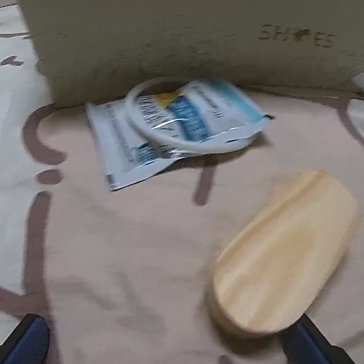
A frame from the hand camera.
**Question:** Checking: how far is the light oval wooden block @ (287, 251) from my camera right now (cm)? Roughly is fine. Number only.
**Answer:** 10

**Question:** the depth at the spot at pixel (350, 74) (cm)? Roughly is fine. Number only.
**Answer:** 21

**Question:** depth from camera for the blue-and-white packet @ (173, 128)
Answer in cm. Roughly is fine. Number only.
**Answer:** 15

**Question:** Distance of the spot at pixel (346, 109) relative to the blue-and-white packet @ (173, 128) (cm)? Roughly is fine. Number only.
**Answer:** 15

**Question:** distance camera the cream box @ (211, 27)
Answer in cm. Roughly is fine. Number only.
**Answer:** 16

**Question:** Is it the spot at pixel (40, 348) or the spot at pixel (203, 25) that's farther from the camera?
**Answer:** spot at pixel (203, 25)

**Question:** I'd like the distance from the camera to the spot at pixel (346, 109). Answer in cm. Roughly is fine. Number only.
**Answer:** 20

**Question:** Which has the larger distance to the camera, the spot at pixel (251, 106) or the spot at pixel (48, 247)?
**Answer:** spot at pixel (251, 106)

